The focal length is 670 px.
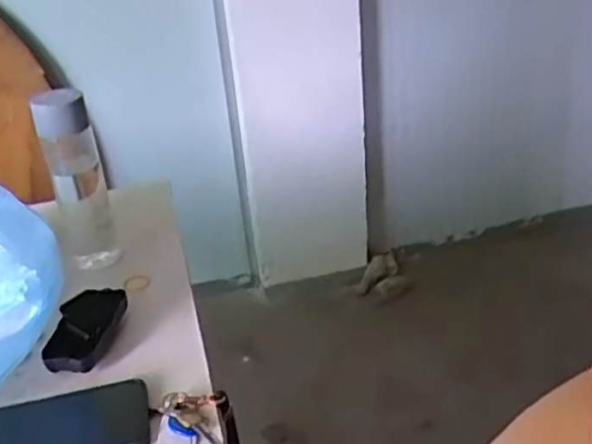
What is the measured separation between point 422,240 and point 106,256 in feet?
4.507

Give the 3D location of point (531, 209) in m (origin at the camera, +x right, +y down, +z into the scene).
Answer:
(0.662, -0.035, 1.902)

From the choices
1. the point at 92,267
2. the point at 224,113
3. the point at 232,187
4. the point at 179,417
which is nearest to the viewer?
the point at 179,417

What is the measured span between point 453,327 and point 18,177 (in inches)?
45.81

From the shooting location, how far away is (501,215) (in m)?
1.910

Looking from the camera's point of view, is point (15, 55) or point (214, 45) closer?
point (15, 55)

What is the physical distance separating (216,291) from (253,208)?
0.402 meters

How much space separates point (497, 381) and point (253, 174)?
86.7 centimetres

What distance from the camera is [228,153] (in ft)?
6.275

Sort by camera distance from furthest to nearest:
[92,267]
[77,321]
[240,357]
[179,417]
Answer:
1. [240,357]
2. [92,267]
3. [77,321]
4. [179,417]

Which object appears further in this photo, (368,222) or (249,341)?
(368,222)

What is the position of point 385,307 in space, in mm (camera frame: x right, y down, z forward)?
(234, 224, 1763)

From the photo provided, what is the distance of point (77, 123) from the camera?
2.233ft

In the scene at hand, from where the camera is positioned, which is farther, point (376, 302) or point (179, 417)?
point (376, 302)

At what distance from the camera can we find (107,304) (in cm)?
65.0

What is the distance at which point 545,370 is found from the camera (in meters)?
1.777

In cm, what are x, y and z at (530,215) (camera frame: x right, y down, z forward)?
(66.9, -1.8, 193.1)

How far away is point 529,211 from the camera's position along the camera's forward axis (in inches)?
75.57

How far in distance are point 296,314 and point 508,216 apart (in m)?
0.674

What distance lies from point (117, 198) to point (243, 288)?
3.523 feet

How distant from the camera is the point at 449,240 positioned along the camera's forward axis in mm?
1923

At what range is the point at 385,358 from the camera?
1.742 m

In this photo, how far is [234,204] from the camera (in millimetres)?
2051
